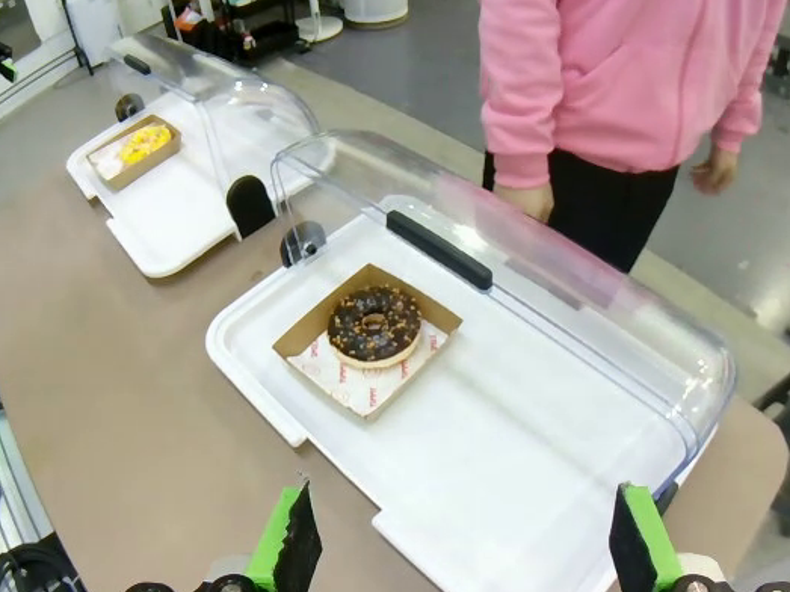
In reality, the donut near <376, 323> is 9cm wide.
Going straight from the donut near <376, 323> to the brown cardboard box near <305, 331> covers 7cm.
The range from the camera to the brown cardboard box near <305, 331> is 54cm.
